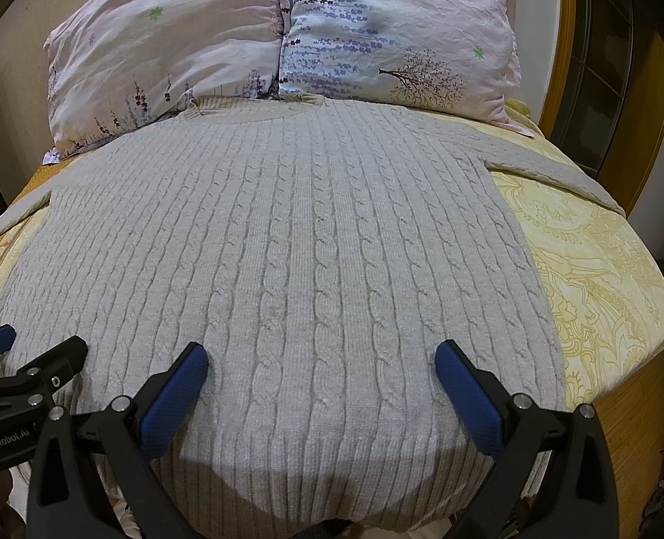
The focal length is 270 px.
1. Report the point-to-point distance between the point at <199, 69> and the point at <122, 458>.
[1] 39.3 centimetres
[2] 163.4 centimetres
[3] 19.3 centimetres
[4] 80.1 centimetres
[1]
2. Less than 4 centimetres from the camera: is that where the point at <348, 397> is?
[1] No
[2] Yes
[1]
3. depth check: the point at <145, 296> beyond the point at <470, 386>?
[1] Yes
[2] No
[1]
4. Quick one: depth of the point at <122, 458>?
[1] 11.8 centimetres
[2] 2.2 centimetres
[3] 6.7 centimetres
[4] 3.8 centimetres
[4]
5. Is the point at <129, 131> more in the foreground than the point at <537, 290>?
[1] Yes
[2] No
[2]
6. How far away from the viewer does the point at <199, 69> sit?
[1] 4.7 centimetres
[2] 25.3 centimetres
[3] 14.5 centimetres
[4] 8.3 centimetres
[2]
